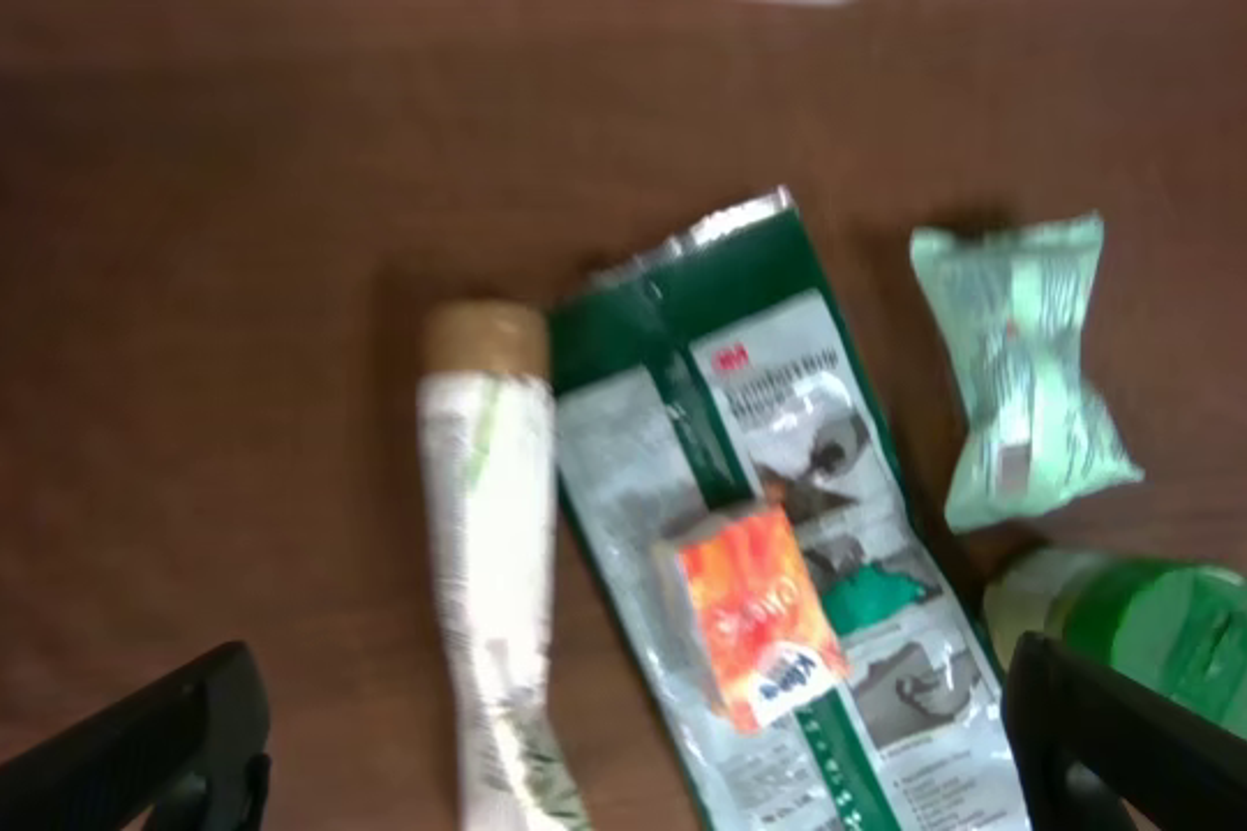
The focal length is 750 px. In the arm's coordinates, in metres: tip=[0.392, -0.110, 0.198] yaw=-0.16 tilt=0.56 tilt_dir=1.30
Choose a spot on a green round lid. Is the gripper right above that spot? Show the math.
Green round lid: at (1174, 622)
Going straight down, the gripper lands at: (601, 551)
Gap right in the image ≈ 0.190 m
Gap up in the image ≈ -0.018 m
Image right, in the arm's axes = (cos(yaw), sin(yaw)) = (cos(-0.16), sin(-0.16)) = (0.987, -0.159)
Image up, in the arm's axes = (-sin(yaw), cos(yaw)) = (0.159, 0.987)
Move = gap right · image right + gap up · image up = 0.190 · (0.987, -0.159) + (-0.018) · (0.159, 0.987) = (0.185, -0.048) m
Goal = tip + move = (0.392, -0.110) + (0.185, -0.048) = (0.577, -0.158) m
Length of the move = √(0.185² + (-0.048)²) = 0.191 m
Lined up (within 0.02 m)? 0.191 ≥ 0.02, so no
